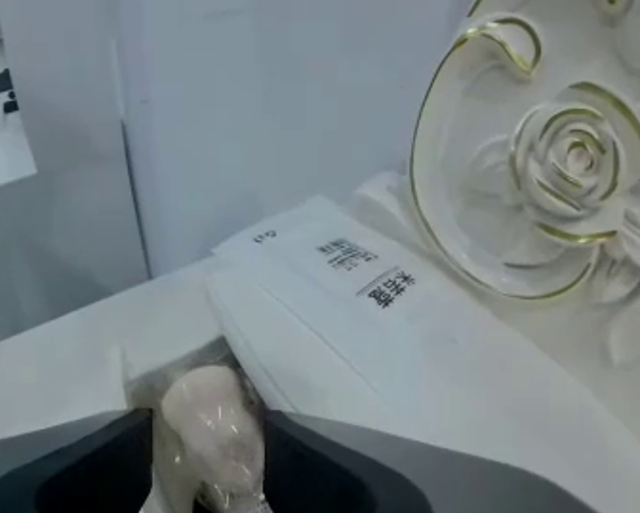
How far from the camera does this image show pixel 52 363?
0.156m

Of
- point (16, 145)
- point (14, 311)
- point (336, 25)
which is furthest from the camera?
point (16, 145)

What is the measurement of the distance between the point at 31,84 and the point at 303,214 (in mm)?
695

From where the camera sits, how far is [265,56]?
0.839ft

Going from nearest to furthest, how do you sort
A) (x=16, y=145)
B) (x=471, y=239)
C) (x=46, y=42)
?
(x=471, y=239) → (x=46, y=42) → (x=16, y=145)

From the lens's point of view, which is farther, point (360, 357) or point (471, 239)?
point (471, 239)

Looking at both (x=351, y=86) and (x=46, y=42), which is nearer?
(x=351, y=86)

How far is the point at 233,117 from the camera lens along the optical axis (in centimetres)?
32.2

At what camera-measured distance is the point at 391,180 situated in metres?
0.200

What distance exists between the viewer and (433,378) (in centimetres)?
13.2

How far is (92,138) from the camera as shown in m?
0.531

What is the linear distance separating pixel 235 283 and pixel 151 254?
774mm

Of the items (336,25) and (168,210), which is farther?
(168,210)

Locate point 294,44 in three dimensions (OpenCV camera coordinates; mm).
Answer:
(-10, -188, 232)

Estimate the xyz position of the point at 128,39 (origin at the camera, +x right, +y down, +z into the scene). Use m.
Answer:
(-0.342, -0.455, 0.415)

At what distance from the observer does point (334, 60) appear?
0.710ft

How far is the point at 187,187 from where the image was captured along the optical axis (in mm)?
465

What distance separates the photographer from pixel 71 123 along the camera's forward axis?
18.66 inches

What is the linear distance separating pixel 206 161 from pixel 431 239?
1.109 feet

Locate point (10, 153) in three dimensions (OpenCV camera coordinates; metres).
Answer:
(-0.953, -0.369, 0.546)

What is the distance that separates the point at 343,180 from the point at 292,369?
0.175 metres

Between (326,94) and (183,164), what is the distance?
0.318 meters

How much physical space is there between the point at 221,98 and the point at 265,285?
0.282m
